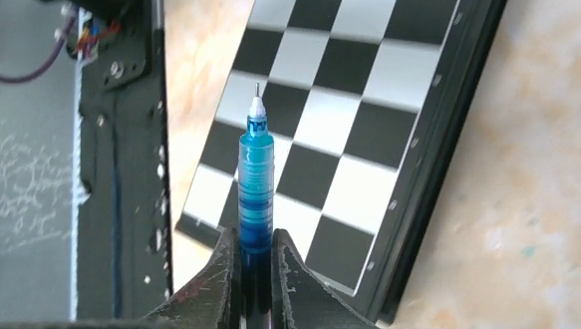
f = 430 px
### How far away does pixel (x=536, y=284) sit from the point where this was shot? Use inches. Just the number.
9.0

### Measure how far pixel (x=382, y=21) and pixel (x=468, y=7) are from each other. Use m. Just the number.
0.047

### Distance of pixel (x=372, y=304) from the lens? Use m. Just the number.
0.231

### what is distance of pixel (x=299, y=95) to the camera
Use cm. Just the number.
27.9

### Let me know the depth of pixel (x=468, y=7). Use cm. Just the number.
23.7

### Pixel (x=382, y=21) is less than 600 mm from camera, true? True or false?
True.

